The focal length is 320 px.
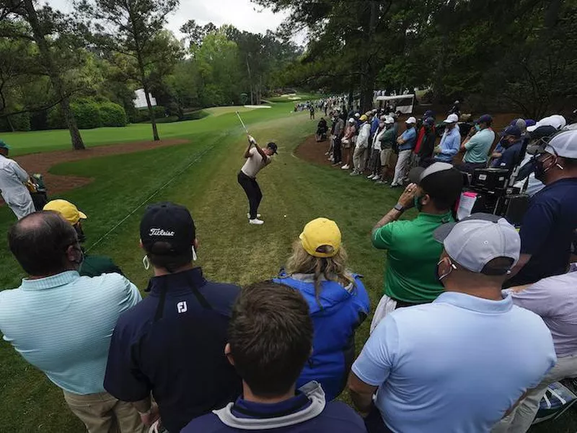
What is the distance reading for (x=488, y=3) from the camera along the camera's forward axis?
995 cm

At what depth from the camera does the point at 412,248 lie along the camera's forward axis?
2.54 meters

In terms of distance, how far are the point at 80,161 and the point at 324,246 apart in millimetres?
16923

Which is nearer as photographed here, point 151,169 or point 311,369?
point 311,369

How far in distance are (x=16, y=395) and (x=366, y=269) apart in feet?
15.8

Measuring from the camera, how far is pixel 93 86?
35.6ft

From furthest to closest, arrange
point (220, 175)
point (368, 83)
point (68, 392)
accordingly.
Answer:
1. point (368, 83)
2. point (220, 175)
3. point (68, 392)

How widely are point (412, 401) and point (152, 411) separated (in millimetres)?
1630

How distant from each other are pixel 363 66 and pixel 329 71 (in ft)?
6.17

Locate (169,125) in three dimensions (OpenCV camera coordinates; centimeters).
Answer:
(-1376, -1050, 3700)

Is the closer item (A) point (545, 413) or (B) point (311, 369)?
(B) point (311, 369)

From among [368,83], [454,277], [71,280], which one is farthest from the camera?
[368,83]

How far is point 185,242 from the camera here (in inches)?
72.3

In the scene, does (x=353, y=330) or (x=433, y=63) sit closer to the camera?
(x=353, y=330)

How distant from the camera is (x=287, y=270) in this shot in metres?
2.42

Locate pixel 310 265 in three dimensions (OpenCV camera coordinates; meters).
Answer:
(0.16, 0.35, 2.27)

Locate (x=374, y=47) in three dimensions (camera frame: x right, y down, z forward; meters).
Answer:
(3.51, -6.85, 12.98)

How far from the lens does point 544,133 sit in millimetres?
3926

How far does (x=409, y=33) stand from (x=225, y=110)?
140 ft

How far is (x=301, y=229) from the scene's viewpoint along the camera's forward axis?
7008 millimetres

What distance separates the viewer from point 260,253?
612cm

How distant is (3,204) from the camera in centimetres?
953

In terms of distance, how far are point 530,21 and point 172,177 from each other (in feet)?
63.6
